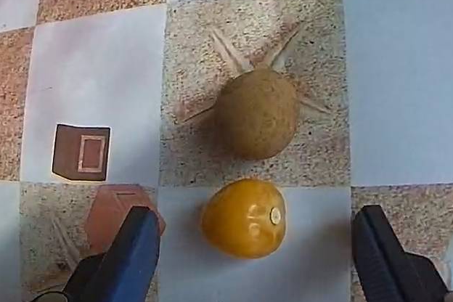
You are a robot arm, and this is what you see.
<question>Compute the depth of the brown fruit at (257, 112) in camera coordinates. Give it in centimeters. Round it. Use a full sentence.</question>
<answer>The estimated depth of the brown fruit at (257, 112) from the camera is 12cm.</answer>
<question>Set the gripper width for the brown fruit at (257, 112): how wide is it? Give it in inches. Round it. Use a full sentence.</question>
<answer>Side to side, the width of the brown fruit at (257, 112) is about 1in.</answer>
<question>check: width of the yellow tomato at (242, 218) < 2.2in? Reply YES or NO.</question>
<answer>YES</answer>
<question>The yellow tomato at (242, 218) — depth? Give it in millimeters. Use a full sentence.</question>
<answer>The estimated depth of the yellow tomato at (242, 218) from the camera is 118mm.</answer>
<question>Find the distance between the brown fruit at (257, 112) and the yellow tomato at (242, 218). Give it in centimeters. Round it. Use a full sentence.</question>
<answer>Measured point to point, the brown fruit at (257, 112) and the yellow tomato at (242, 218) are 3cm apart.</answer>
